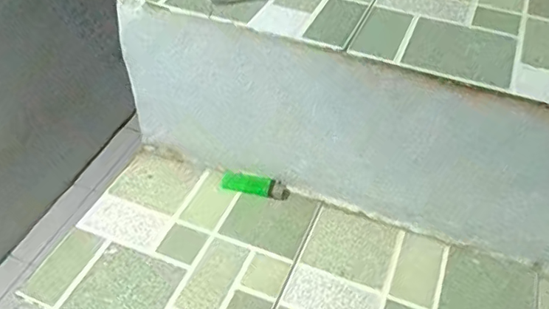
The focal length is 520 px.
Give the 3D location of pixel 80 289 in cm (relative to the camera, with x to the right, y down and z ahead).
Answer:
(-20.3, 14.1, 54.7)

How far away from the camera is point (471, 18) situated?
21.45 inches

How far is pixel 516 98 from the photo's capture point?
451mm

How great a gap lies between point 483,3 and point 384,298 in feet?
1.098

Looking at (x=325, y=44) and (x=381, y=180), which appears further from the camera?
(x=381, y=180)

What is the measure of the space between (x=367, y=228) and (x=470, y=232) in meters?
0.117

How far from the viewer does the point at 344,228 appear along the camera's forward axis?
0.615 metres

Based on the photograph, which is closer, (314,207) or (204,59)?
(204,59)

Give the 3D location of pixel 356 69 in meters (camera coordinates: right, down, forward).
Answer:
(0.077, -0.080, 0.496)

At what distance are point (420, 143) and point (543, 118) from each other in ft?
0.396

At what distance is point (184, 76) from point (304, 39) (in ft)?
0.553

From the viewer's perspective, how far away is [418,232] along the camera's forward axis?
60.8cm

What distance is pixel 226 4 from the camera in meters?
0.547

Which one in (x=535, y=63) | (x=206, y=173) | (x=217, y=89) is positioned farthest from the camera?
(x=206, y=173)

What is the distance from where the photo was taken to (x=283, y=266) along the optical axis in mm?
577

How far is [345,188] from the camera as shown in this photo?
0.632 metres

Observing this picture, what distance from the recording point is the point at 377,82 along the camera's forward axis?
1.641ft

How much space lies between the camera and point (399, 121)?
0.529 metres

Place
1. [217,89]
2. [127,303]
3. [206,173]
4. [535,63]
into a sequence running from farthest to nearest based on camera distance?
[206,173] > [217,89] > [127,303] > [535,63]

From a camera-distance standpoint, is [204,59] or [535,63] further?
[204,59]

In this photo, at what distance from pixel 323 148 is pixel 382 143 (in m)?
0.071

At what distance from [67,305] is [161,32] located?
298 millimetres

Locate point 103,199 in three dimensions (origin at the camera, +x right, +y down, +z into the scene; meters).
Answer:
(-0.208, 0.054, 0.638)
